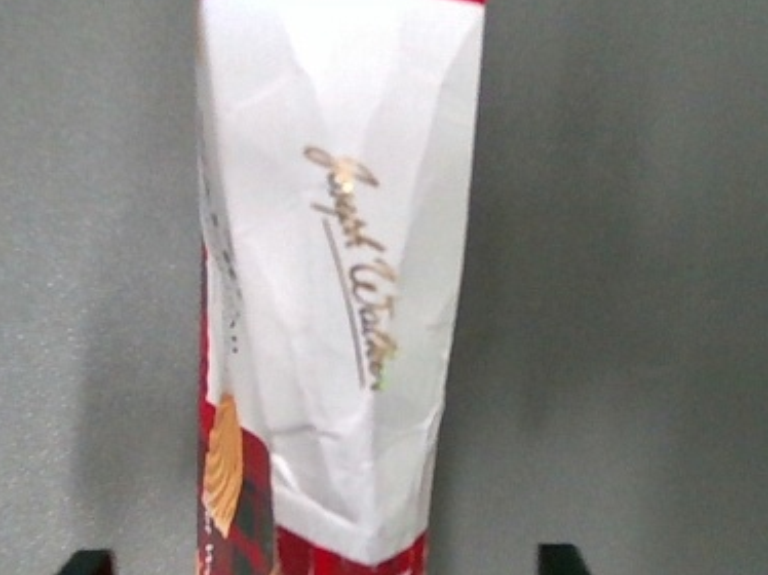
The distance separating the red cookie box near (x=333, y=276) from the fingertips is 8.5 centimetres.
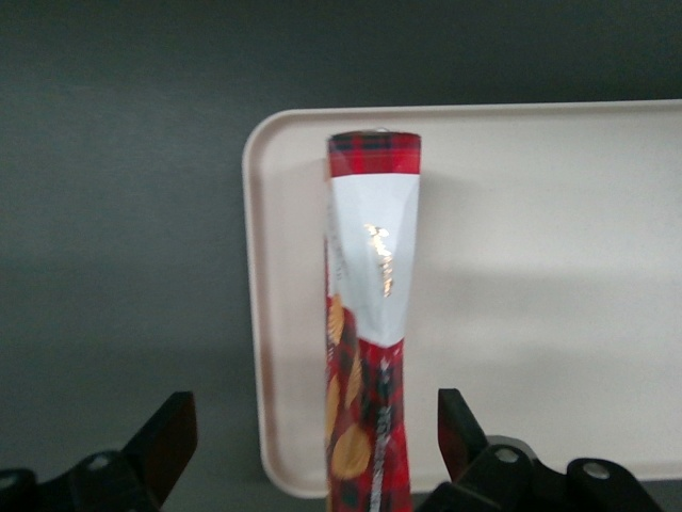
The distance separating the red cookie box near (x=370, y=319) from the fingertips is 5.0 centimetres.
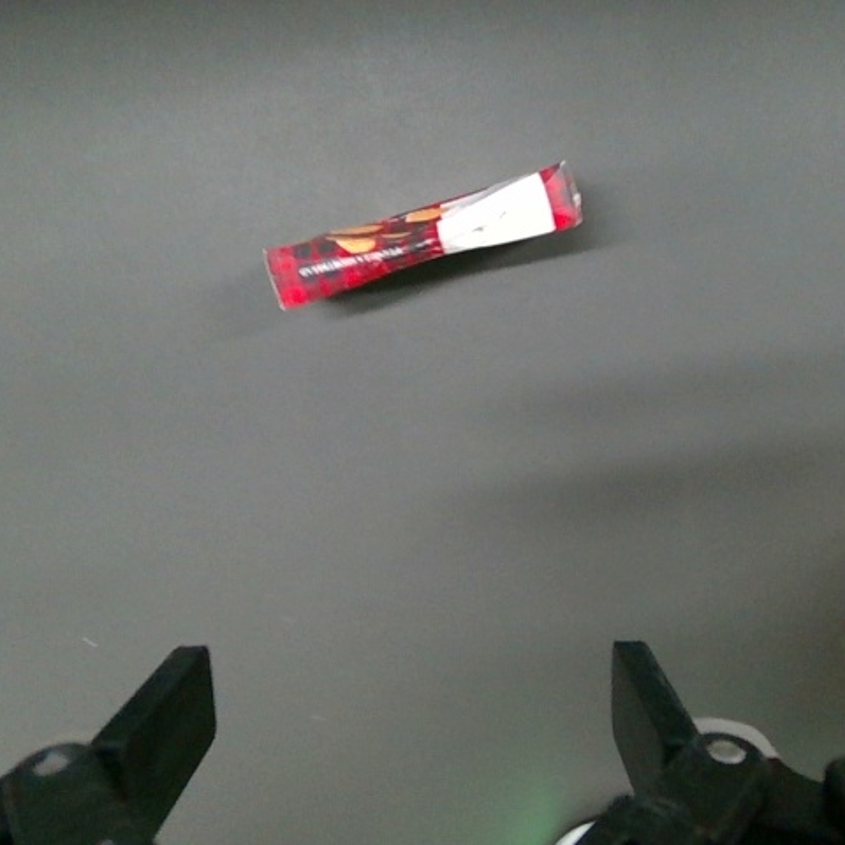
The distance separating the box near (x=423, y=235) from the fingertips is 33.3 centimetres.
